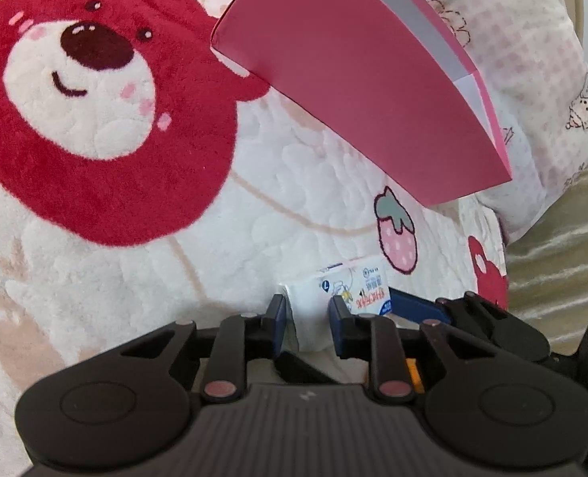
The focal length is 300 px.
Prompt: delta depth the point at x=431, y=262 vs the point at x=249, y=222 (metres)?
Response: Around 0.117 m.

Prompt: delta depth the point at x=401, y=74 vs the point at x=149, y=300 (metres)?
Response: Around 0.054 m.

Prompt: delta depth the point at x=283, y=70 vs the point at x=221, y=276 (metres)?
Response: Around 0.049 m.

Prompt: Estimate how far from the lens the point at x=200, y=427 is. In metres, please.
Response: Around 0.046 m.

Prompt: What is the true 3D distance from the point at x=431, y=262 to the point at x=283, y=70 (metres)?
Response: Around 0.227 m.

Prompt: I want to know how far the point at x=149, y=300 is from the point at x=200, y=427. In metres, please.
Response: Around 0.084 m.

